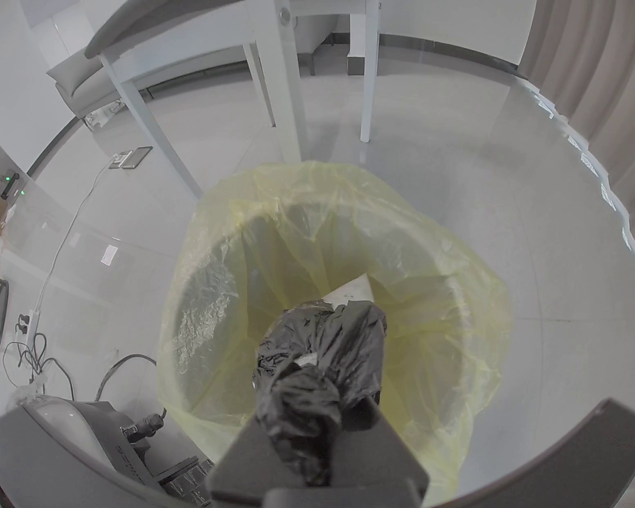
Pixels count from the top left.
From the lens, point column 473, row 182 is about 47.5 cm away.
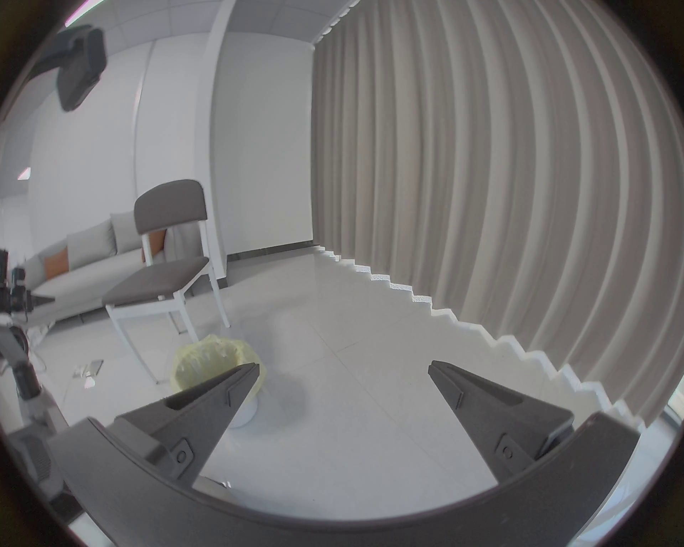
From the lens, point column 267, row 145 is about 177.1 cm away.
